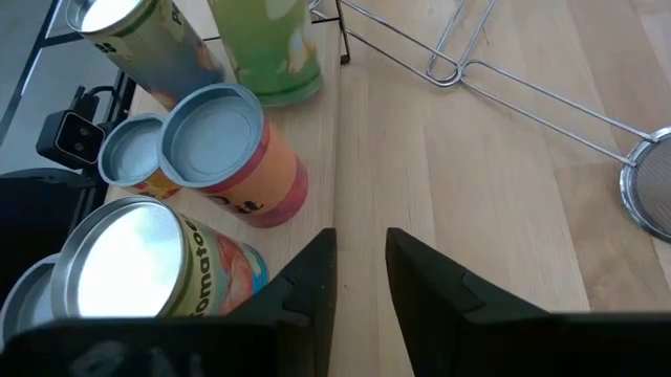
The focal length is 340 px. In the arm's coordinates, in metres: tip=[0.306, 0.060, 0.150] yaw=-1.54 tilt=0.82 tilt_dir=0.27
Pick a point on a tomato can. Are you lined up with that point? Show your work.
Tomato can: pixel (147, 262)
Going straight down, the gripper lands at: (403, 301)
Error right in the picture ≈ -0.100 m
Error up in the picture ≈ 0.003 m
Picture right, in the arm's axes = (cos(yaw), sin(yaw)) = (cos(-1.54), sin(-1.54)) = (0.031, -1.000)
Picture up, in the arm's axes = (-sin(yaw), cos(yaw)) = (1.000, 0.031)
Move = error right × picture right + error up × picture up = -0.100 × (0.031, -1.000) + 0.003 × (1.000, 0.031) = (0.000, 0.100) m
Target = tip + move = (0.306, 0.060) + (0.000, 0.100) = (0.306, 0.160) m
Length of the move = √(0.000² + 0.100²) = 0.100 m
Lined up (within 0.02 m)? 0.100 ≥ 0.02, so no
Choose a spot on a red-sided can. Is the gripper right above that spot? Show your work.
Red-sided can: pixel (225, 146)
Going straight down, the gripper lands at: (403, 301)
Error right in the picture ≈ -0.079 m
Error up in the picture ≈ 0.068 m
Picture right, in the arm's axes = (cos(yaw), sin(yaw)) = (cos(-1.54), sin(-1.54)) = (0.031, -1.000)
Picture up, in the arm's axes = (-sin(yaw), cos(yaw)) = (1.000, 0.031)
Move = error right × picture right + error up × picture up = -0.079 × (0.031, -1.000) + 0.068 × (1.000, 0.031) = (0.066, 0.081) m
Target = tip + move = (0.306, 0.060) + (0.066, 0.081) = (0.372, 0.141) m
Length of the move = √(0.066² + 0.081²) = 0.104 m
Lined up (within 0.02 m)? 0.104 ≥ 0.02, so no
